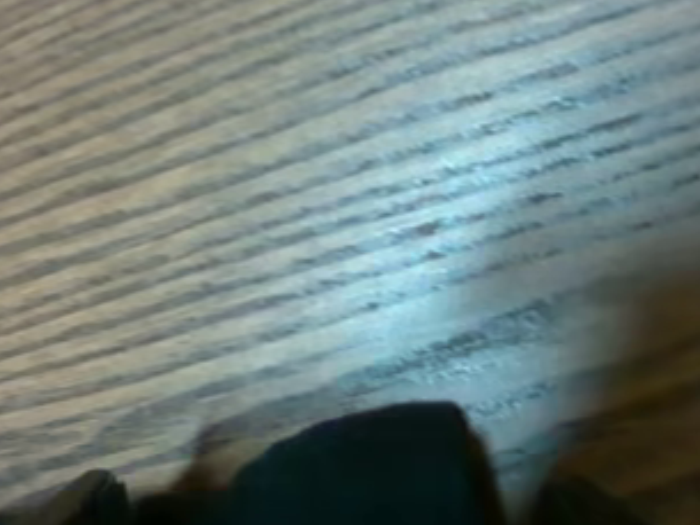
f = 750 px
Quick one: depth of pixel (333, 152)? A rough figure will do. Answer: About 11 centimetres
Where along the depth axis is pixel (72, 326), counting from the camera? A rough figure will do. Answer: About 12 centimetres
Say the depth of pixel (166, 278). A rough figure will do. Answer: About 12 centimetres
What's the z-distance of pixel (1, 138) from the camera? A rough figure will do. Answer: About 13 centimetres
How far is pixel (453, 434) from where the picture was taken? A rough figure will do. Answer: About 11 centimetres
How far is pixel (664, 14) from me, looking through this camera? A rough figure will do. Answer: About 10 centimetres
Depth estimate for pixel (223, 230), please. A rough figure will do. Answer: About 12 centimetres
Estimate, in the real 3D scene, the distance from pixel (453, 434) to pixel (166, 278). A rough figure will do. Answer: About 5 centimetres
